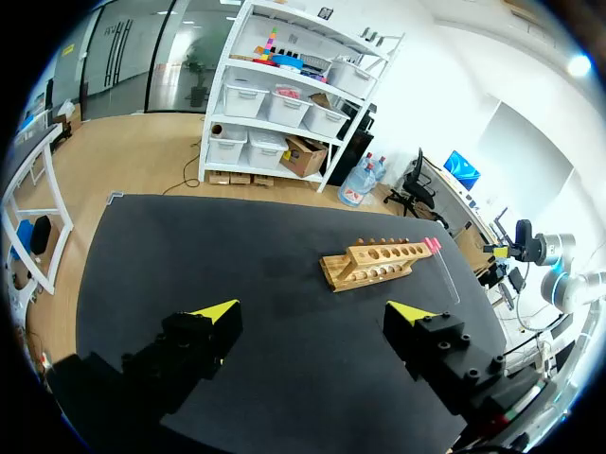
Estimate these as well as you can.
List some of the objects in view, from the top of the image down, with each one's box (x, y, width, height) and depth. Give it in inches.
- white metal shelf: [225, 59, 139, 46], 45.9 in
- white plastic storage bin: [328, 61, 49, 37], 43.4 in
- white plastic storage bin: [223, 79, 46, 38], 41.4 in
- white plastic storage bin: [268, 92, 44, 36], 48.6 in
- white metal shelf: [210, 101, 132, 45], 48.6 in
- white plastic storage bin: [303, 102, 46, 35], 53.3 in
- white plastic storage bin: [208, 125, 39, 40], 52.7 in
- white plastic storage bin: [246, 130, 42, 39], 56.1 in
- cardboard box: [280, 135, 48, 43], 62.9 in
- black office chair: [383, 148, 53, 70], 81.9 in
- computer monitor: [444, 150, 36, 41], 88.8 in
- white metal shelf: [205, 151, 118, 32], 58.5 in
- large plastic water bottle: [374, 156, 12, 27], 89.4 in
- large plastic water bottle: [338, 163, 38, 44], 72.9 in
- cardboard box: [208, 170, 22, 14], 58.8 in
- cardboard box: [230, 172, 21, 12], 61.8 in
- cardboard box: [253, 175, 21, 11], 66.8 in
- wooden test tube rack: [320, 238, 112, 54], 11.8 in

